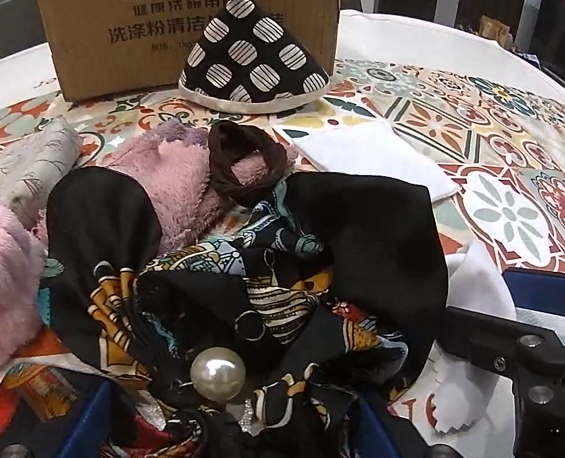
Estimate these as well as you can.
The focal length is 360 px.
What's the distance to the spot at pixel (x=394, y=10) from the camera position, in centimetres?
283.6
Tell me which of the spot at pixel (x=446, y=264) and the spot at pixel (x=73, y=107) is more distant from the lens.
spot at pixel (x=73, y=107)
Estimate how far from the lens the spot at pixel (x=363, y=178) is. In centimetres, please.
12.2
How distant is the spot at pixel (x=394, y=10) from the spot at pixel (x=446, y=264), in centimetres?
358.5
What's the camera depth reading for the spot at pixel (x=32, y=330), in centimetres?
11.2
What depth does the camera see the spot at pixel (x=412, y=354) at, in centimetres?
11.2
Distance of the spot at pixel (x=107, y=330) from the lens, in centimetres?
10.3
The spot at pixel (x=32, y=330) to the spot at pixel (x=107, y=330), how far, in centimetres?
4.3
